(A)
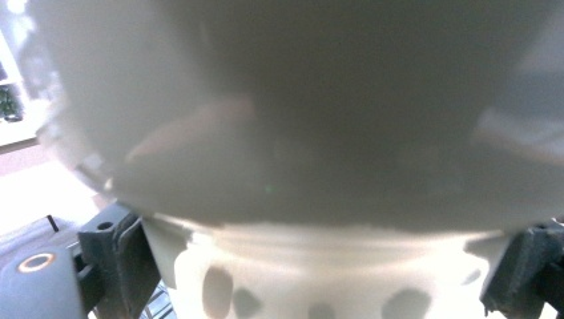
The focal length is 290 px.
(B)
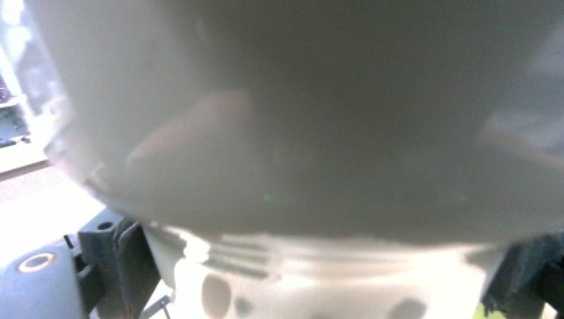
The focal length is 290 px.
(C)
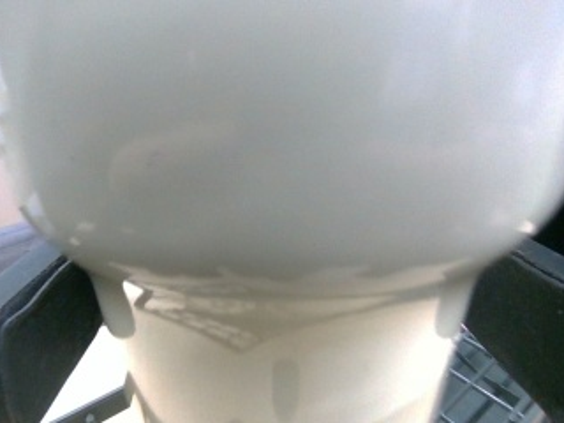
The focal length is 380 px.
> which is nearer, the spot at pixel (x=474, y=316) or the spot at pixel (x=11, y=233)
the spot at pixel (x=474, y=316)
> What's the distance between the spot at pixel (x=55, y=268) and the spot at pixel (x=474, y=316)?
about 0.3ft
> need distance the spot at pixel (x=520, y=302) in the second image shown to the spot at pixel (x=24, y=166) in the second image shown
about 5.2ft
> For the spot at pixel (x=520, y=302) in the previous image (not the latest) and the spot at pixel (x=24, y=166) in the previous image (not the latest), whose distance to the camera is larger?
the spot at pixel (x=24, y=166) in the previous image (not the latest)
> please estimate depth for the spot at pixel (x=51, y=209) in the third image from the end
about 4.4ft
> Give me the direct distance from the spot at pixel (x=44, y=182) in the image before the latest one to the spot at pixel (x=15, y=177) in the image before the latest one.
about 0.3ft
